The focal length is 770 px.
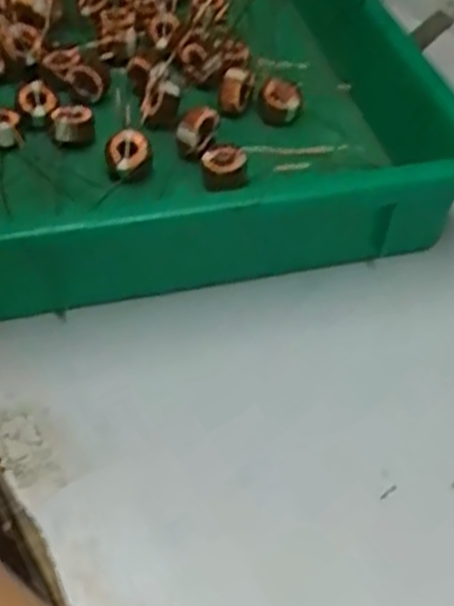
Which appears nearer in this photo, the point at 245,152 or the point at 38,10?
the point at 245,152

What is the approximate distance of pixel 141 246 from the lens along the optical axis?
0.320 meters

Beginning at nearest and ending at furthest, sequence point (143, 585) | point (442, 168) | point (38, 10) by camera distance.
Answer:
point (143, 585) → point (442, 168) → point (38, 10)

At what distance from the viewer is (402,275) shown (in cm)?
36.6

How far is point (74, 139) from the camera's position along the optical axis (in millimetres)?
412

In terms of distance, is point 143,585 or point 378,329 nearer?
point 143,585

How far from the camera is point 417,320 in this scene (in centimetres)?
34.5

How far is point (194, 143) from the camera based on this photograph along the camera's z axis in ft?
1.333

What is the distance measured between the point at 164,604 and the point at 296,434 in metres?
0.081

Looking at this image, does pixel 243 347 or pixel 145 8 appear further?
pixel 145 8

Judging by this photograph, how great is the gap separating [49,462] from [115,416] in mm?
31

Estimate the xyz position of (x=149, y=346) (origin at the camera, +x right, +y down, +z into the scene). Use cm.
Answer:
(-3.4, 1.9, 33.1)

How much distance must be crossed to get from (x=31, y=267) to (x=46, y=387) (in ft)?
0.172

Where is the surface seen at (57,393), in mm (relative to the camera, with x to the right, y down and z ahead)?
(-71, 38, 321)

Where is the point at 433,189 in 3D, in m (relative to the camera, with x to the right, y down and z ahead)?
(0.090, -0.050, 0.334)

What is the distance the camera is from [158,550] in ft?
0.895

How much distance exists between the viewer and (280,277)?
360 mm

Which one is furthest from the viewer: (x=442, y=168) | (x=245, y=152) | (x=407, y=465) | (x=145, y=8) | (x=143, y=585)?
(x=145, y=8)

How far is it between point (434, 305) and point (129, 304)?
0.140m

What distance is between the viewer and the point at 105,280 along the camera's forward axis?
335 millimetres

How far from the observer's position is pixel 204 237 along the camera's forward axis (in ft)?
1.066

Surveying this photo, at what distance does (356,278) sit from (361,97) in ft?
0.438

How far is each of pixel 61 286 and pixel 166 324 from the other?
0.048m
